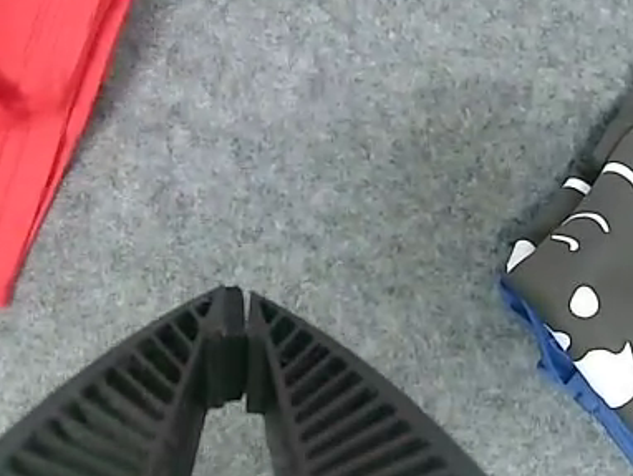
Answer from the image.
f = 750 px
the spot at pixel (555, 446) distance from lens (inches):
12
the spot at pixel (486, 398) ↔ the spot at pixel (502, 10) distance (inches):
6
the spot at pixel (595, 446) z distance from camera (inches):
12
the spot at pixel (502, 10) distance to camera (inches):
12
